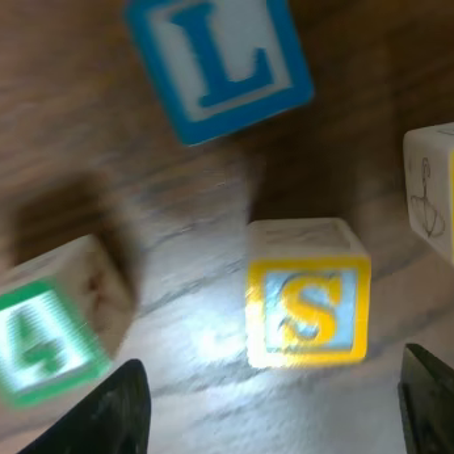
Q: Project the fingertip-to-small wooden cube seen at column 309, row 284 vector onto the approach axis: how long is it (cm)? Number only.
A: 1.7
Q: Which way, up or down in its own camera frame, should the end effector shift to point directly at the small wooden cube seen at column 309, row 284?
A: up
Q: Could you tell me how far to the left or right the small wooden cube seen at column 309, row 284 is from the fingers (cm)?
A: right: 1.1
